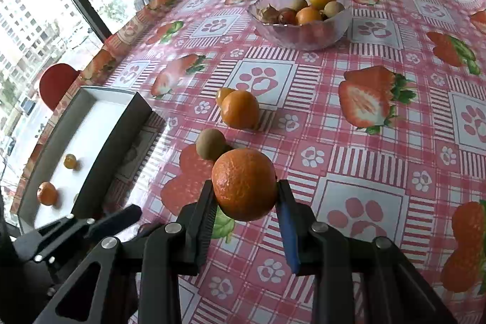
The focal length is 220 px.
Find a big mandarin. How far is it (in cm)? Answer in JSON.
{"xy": [244, 183], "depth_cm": 9.7}
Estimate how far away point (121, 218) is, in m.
0.15
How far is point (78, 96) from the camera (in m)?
0.32
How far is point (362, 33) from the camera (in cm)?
22.9
